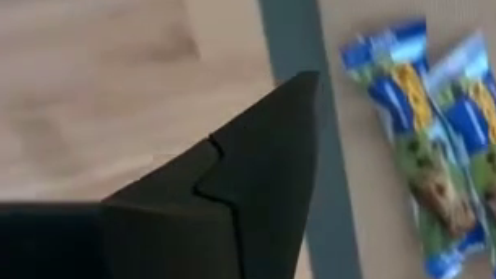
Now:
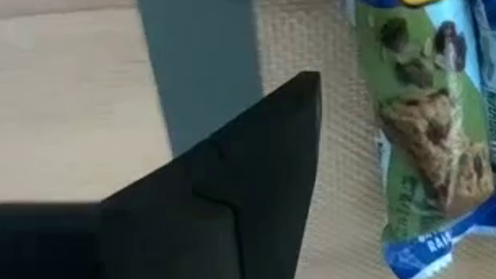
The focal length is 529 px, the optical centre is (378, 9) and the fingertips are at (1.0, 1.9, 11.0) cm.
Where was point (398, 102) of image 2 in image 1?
[418, 177]
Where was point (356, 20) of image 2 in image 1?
[395, 142]
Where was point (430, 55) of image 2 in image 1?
[431, 152]
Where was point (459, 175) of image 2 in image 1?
[455, 212]
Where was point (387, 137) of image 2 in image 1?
[415, 198]
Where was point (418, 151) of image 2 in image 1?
[432, 201]
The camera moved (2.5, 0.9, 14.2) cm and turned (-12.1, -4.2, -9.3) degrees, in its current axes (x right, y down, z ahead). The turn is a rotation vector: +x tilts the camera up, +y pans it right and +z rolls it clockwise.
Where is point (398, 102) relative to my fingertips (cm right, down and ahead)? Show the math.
Same point in image 1: (418, 177)
Lens distortion: small
Without the rotation = (418, 177) rotated by (12.1, 4.2, 9.3) degrees = (437, 68)
Parallax in x = 437 - 398 = 39 px
Pixels from centre = 437 - 378 = 59 px
Depth = (focal length * move right - pixels from centre * move ahead) / parallax = (529 * 2.5 - 59 * 14.2) / 39 = (1322.5 - 837.8) / 39 = 484.7 / 39 = 12.4 cm
Right of the camera = (x - centre x) * depth / focal length = (398 - 378) * 12.4 / 529 = 0.5 cm
Down from the camera = (y - centre y) * depth / focal length = (102 - 9) * 12.4 / 529 = 2.2 cm
From the fingertips = (right, down, depth) - fingertips = (0.5, 2.2, 12.4) - (1.0, 1.9, 11.0) = (-0.5, 0.3, 1.4) cm
Would the fingertips close on that exact spot? maybe
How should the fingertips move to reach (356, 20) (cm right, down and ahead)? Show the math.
Same point in image 1: (395, 142)
Lens distortion: small
Without the rotation = (395, 142) rotated by (12.1, 4.2, 9.3) degrees = (421, 32)
Parallax in x = 421 - 356 = 65 px
Pixels from centre = 421 - 378 = 43 px
Depth = (focal length * move right - pixels from centre * move ahead) / parallax = (529 * 2.5 - 43 * 14.2) / 65 = (1322.5 - 610.6) / 65 = 711.9 / 65 = 11.0 cm
Right of the camera = (x - centre x) * depth / focal length = (356 - 378) * 11.0 / 529 = -0.5 cm
Down from the camera = (y - centre y) * depth / focal length = (20 - 9) * 11.0 / 529 = 0.2 cm
From the fingertips = (right, down, depth) - fingertips = (-0.5, 0.2, 11.0) - (1.0, 1.9, 11.0) = (-1.5, -1.7, 0.0) cm
Would the fingertips close on that exact spot? maybe
